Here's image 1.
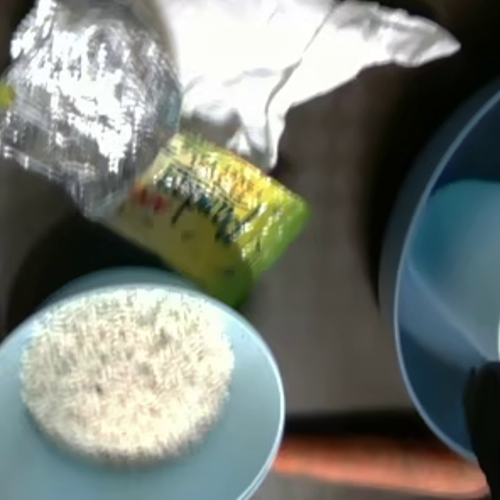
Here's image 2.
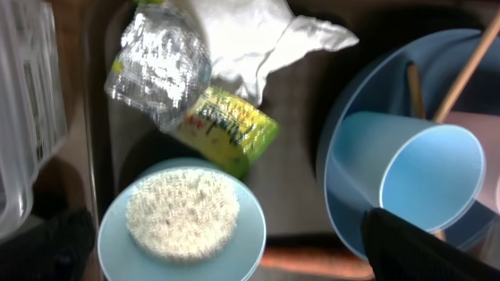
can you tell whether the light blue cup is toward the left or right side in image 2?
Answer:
Left
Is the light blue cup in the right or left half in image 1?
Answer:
Left
